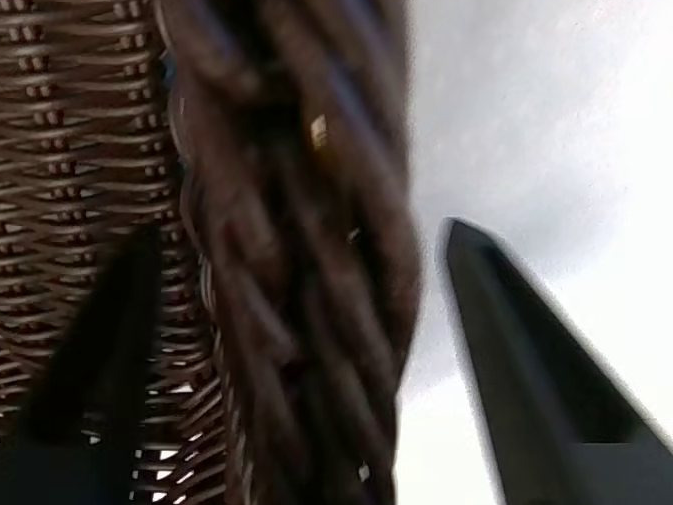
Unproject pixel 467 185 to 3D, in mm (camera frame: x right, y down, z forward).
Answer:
(36, -19, 190)

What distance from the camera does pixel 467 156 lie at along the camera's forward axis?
0.610 ft

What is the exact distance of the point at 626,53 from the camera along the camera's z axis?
17.5 centimetres

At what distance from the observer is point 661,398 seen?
0.227 metres

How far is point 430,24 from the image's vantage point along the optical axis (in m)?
0.169

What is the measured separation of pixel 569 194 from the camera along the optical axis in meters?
0.192

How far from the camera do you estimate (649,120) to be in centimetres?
18.3

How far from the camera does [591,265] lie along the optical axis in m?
0.204

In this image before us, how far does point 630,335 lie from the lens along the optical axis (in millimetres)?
216

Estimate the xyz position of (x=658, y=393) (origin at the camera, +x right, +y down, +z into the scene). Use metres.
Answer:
(0.103, 0.046, 0.226)

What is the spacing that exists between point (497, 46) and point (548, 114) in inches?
0.93

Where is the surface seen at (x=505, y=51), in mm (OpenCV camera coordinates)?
(42, -51, 173)

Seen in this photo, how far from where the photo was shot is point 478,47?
0.565 feet
